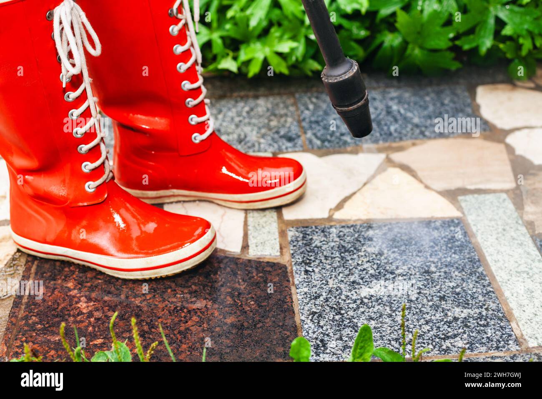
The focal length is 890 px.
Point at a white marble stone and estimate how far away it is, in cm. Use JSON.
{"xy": [396, 199], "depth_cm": 139.2}
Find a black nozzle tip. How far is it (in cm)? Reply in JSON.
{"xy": [349, 97], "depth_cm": 106.7}
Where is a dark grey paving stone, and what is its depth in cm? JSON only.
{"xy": [404, 278], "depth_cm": 123.4}
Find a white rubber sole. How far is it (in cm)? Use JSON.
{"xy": [126, 263], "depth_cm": 120.9}
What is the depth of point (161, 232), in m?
1.22
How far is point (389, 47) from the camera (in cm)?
170.3
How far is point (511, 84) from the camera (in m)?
1.71
